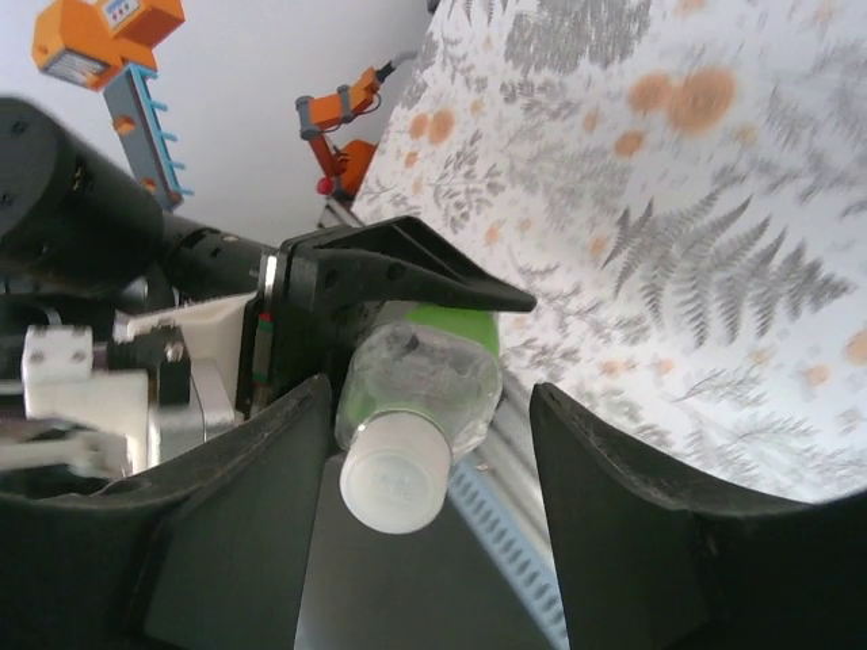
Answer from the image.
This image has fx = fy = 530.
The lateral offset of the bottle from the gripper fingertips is 0.2 centimetres left.
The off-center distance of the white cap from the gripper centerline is 0.8 centimetres left.
